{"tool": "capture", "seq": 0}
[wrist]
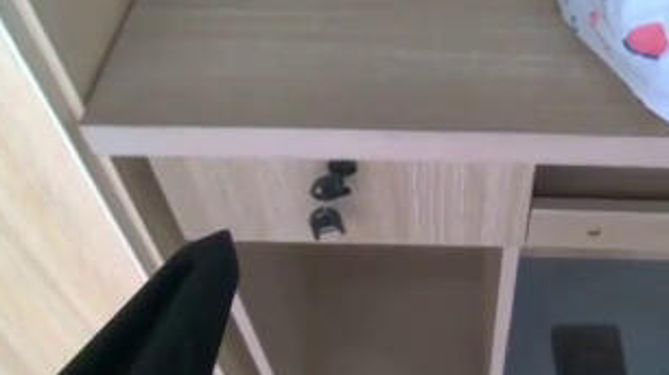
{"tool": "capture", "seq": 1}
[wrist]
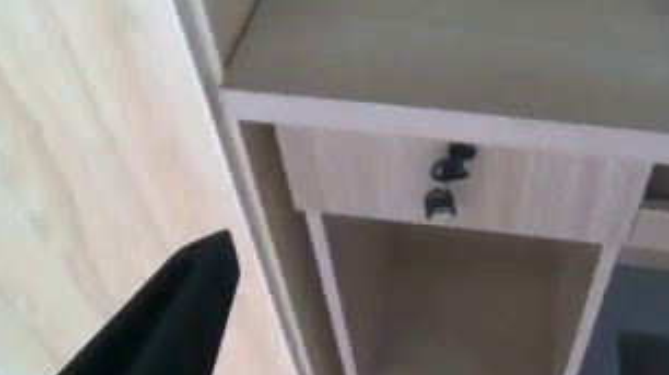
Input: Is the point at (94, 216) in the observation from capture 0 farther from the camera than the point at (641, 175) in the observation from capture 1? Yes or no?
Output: yes
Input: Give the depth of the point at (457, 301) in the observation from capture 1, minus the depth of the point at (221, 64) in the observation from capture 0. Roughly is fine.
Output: 49 centimeters
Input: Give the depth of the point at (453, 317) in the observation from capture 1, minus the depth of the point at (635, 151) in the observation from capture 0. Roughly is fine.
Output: 55 centimeters
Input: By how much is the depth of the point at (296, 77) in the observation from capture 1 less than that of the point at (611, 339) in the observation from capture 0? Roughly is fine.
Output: 56 centimeters
